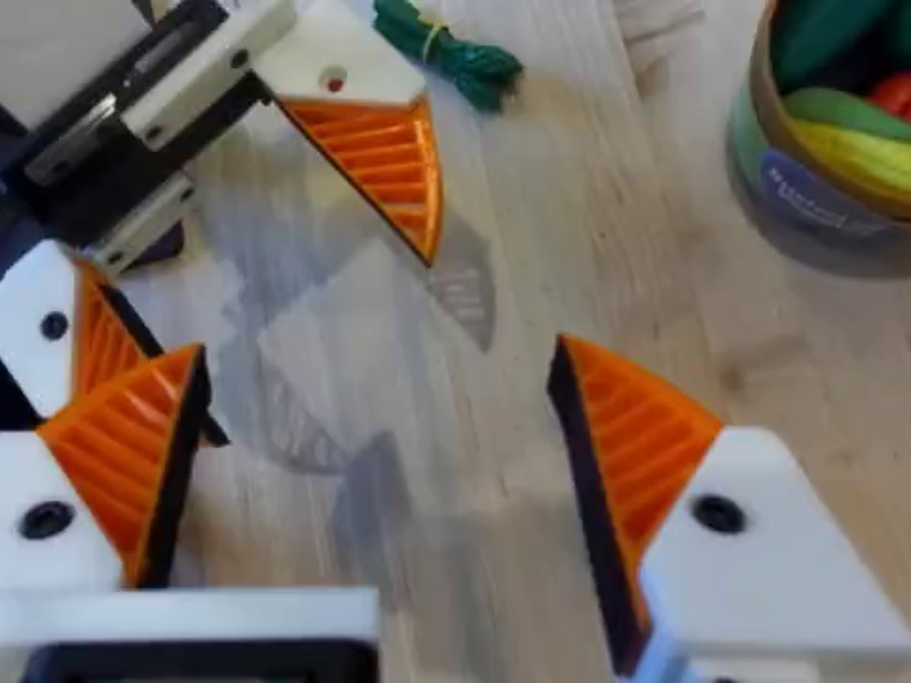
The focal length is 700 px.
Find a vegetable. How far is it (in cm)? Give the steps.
Location: (896, 164)
Edges: (872, 183), (883, 139)
Span in the image = √((883 − 872)² + (183 − 139)²) = 45 px
Real span ≈ 1.7 cm
Distance from the camera = focal length × real span / span in the image = 700 × 1.7 / 45 = 26.4 cm
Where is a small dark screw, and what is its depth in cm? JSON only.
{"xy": [48, 518], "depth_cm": 11.8}
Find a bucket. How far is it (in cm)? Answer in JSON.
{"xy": [870, 230], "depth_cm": 31.2}
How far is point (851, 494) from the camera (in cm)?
33.7
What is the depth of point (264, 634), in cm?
9.1
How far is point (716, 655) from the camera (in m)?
0.095
